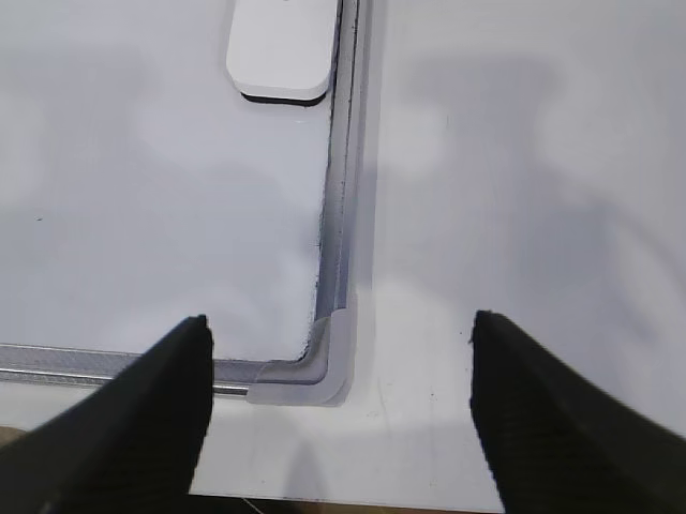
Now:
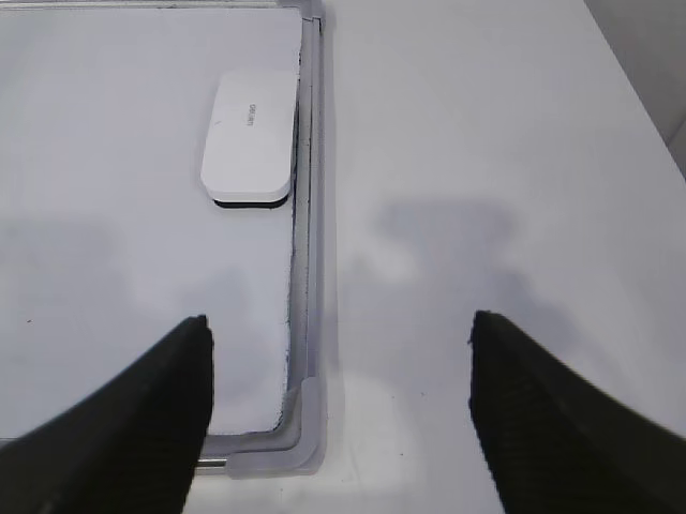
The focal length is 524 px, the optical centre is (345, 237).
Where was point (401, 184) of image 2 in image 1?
[459, 84]
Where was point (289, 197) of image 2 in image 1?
[328, 94]
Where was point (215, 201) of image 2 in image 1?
[243, 94]
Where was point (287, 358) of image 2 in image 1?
[317, 284]
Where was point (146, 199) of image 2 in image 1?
[165, 86]
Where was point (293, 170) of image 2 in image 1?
[333, 60]
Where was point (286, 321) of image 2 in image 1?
[317, 243]
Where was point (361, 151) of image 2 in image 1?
[416, 38]
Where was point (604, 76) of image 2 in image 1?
out of view
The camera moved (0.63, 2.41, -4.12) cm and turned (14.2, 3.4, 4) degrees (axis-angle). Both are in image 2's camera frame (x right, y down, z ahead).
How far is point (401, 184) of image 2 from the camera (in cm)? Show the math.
Match in image 1: (459, 84)
Lens distortion: small
With the camera's turn undone = (459, 84) rotated by (-14.2, -3.4, -4) degrees = (417, 213)
Disparity in y = 213 - 184 = 29 px
Pixels from centre = 213 - 237 = -24 px
Depth = (focal length * move down - pixels from centre * move ahead) / disparity = (524 * 2.41 - (-24) * (-4.12)) / 29 = (1262.84 - 98.88) / 29 = 1163.96 / 29 = 40.1 cm
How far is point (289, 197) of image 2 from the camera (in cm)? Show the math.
Match in image 1: (328, 94)
Lens distortion: small
With the camera's turn undone = (328, 94) rotated by (-14.2, -3.4, -4) degrees = (293, 229)
Disparity in y = 229 - 197 = 32 px
Pixels from centre = 229 - 237 = -8 px
Depth = (focal length * move down - pixels from centre * move ahead) / disparity = (524 * 2.41 - (-8) * (-4.12)) / 32 = (1262.84 - 32.96) / 32 = 1229.88 / 32 = 38.4 cm
